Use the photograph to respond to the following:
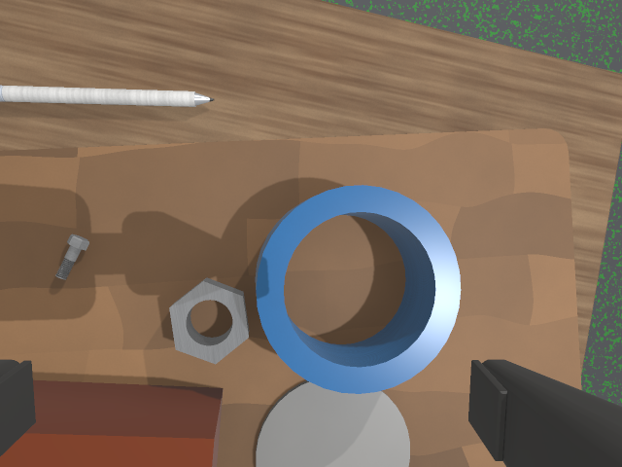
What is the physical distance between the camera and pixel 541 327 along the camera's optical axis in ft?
0.998

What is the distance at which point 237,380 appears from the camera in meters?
0.282

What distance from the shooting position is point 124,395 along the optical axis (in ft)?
0.841

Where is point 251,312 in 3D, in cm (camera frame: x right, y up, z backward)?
(-3.4, -4.5, -28.3)

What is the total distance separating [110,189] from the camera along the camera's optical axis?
27.3 cm

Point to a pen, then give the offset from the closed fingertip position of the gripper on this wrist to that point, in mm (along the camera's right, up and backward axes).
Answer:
(101,96), offset (-99, 112, -143)

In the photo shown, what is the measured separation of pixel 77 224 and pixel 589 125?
12.26 inches

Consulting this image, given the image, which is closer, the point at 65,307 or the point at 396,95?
the point at 65,307

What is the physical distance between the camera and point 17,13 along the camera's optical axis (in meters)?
0.267

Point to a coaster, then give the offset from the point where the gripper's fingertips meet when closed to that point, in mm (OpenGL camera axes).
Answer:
(332, 430), offset (27, -75, -163)

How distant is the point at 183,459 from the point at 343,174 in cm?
16.9

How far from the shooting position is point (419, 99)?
0.295 m

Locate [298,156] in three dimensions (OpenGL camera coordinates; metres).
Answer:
(-0.007, 0.045, -0.285)

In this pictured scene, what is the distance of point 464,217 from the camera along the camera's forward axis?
0.977 feet

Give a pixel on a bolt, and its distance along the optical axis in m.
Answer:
[72, 255], 0.263 m

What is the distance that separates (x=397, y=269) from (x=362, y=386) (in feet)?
0.257

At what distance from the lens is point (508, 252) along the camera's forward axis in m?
0.301

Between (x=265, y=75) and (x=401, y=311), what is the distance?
15.7cm

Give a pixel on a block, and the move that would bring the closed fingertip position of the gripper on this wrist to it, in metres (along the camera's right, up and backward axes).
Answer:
(120, 426), offset (-0.070, -0.046, -0.095)

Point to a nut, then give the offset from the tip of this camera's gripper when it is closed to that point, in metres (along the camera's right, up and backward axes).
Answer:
[201, 342], offset (-0.044, -0.019, -0.141)

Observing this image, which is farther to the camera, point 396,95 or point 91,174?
point 396,95
